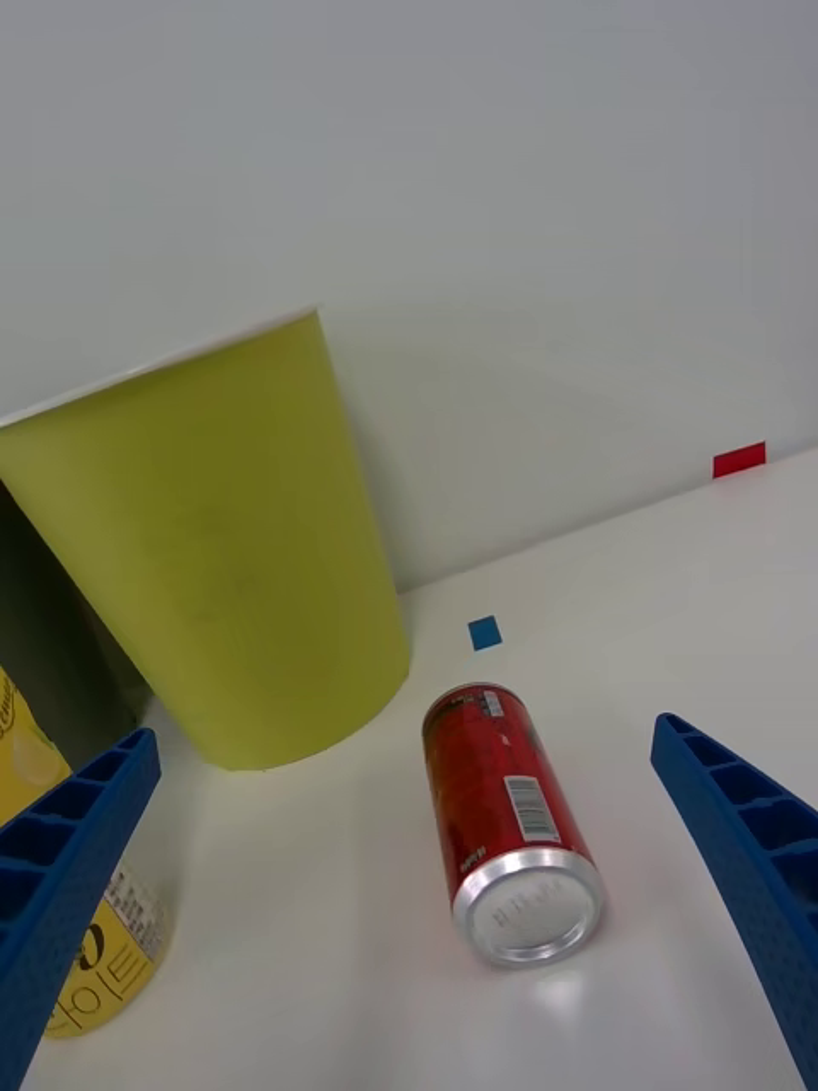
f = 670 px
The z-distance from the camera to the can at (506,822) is 23 cm.
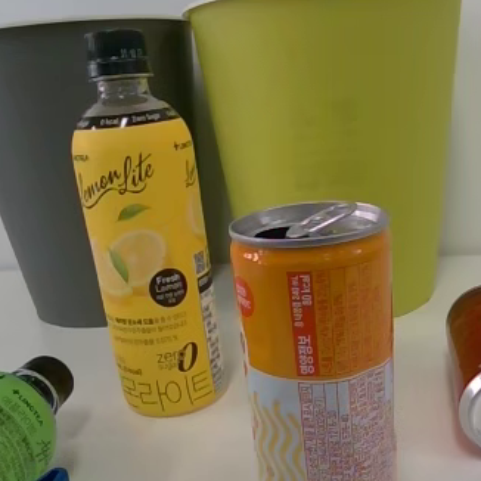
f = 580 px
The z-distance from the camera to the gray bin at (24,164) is 42 cm.
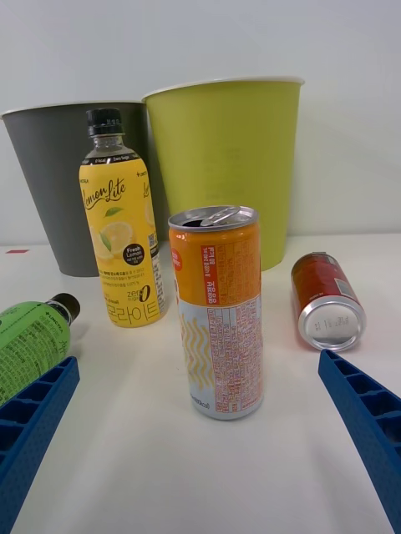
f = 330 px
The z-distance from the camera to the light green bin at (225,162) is 37 cm.
